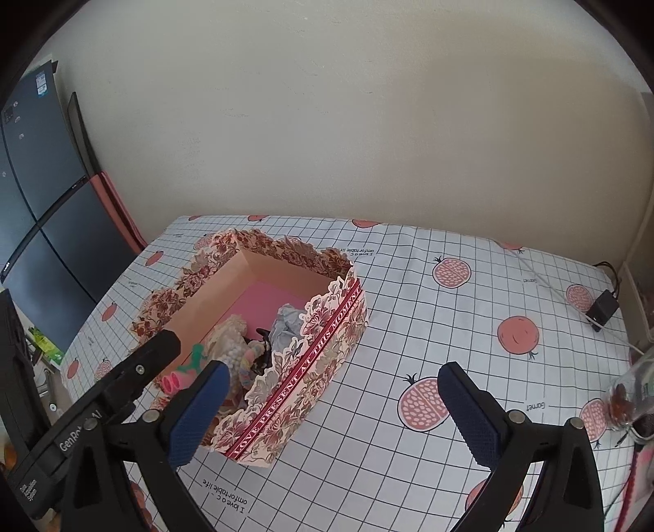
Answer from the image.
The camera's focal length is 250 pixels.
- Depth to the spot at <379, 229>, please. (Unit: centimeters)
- 48 cm
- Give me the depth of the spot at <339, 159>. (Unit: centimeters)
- 49 cm
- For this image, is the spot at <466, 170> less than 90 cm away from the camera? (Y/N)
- Y
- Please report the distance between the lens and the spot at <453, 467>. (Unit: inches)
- 8 in
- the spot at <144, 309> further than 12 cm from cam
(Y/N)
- Y
